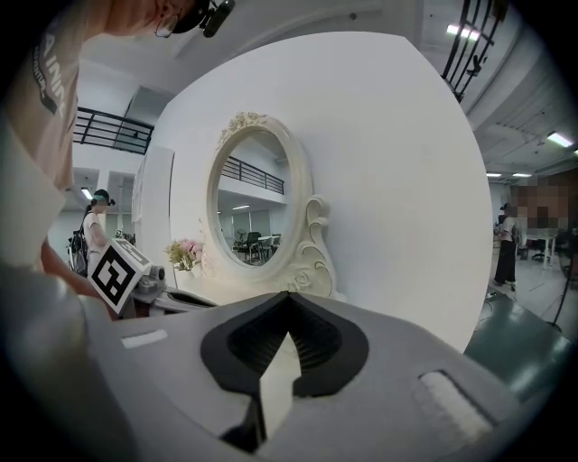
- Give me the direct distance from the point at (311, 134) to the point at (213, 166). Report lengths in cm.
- That's roughly 46 cm.
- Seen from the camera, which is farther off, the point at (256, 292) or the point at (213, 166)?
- The point at (213, 166) is deeper.
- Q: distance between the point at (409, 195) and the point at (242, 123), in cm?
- 64 cm
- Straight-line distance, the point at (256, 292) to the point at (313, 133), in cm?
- About 60 cm apart.
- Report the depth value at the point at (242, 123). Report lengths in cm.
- It's about 46 cm away.
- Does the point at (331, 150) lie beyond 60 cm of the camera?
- Nope
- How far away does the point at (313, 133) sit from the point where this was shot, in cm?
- 40 cm.
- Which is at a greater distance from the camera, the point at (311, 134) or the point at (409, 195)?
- I think the point at (311, 134).
